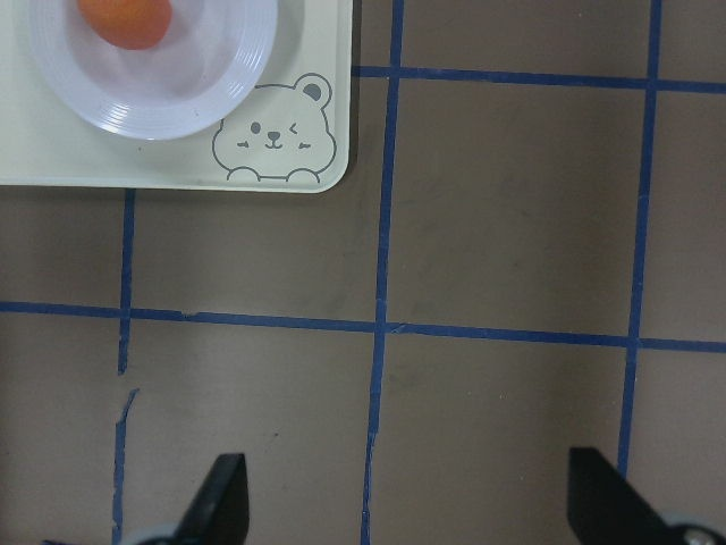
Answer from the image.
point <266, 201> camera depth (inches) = 19.7
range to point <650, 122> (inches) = 19.2
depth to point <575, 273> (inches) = 19.5
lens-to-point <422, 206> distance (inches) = 19.6
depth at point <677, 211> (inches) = 19.3
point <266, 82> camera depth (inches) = 19.4
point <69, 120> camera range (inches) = 19.7
